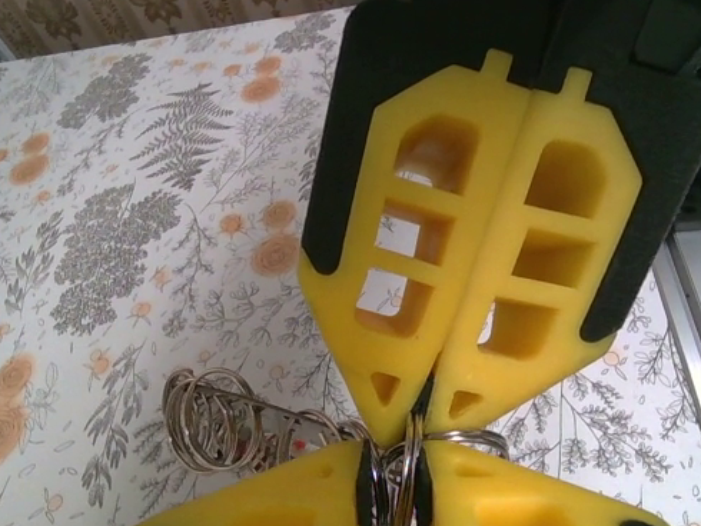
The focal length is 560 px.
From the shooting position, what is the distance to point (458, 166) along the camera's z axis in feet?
0.273

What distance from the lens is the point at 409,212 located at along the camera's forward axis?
0.270 feet

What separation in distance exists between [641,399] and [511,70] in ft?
0.913

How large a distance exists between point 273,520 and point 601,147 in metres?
0.066

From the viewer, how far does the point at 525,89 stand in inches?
2.92

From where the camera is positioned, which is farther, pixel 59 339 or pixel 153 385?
pixel 59 339

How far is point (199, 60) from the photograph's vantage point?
614mm

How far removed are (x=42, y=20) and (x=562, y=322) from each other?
84.1cm

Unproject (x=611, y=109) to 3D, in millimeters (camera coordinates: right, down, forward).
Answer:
(35, -21, 73)

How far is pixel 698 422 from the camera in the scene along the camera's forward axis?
28.1 centimetres

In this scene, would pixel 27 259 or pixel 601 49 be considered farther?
pixel 27 259

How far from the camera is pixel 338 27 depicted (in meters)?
0.594

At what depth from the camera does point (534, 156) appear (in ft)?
0.248

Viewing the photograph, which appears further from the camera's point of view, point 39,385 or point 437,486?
point 39,385

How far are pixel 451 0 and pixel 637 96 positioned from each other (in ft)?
0.092

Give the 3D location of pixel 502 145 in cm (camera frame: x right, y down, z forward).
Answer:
(2.1, -1.6, 7.6)

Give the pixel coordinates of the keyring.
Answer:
(408, 468)

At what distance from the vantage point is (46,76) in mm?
668
